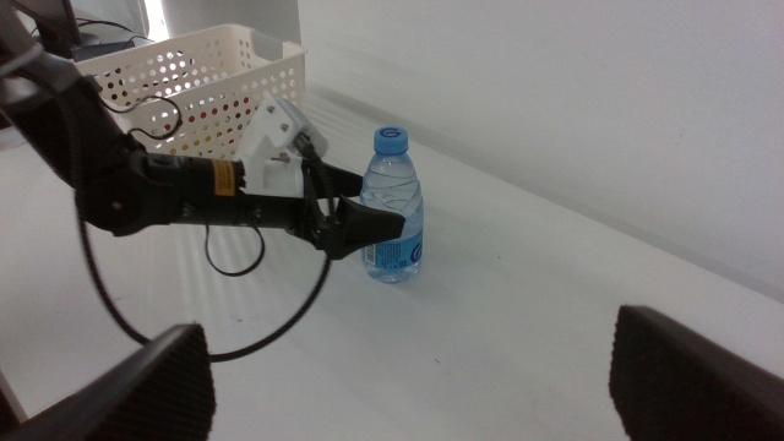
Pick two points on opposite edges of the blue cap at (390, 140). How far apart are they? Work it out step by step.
Real size ≈ 3.0 cm
Edge pixels: (374, 140), (407, 140)
Size in the image = 407 - 374 = 33 px
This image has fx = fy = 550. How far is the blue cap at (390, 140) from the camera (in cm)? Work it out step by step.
Distance = focal length * real size / size in the image = 550 * 3.0 / 33 = 50.0 cm
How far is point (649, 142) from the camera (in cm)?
64.3
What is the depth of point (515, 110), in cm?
75.6
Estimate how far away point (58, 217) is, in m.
0.694
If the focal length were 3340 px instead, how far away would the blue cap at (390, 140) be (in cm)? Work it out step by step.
Distance = focal length * real size / size in the image = 3340 * 3.0 / 33 = 303.6 cm
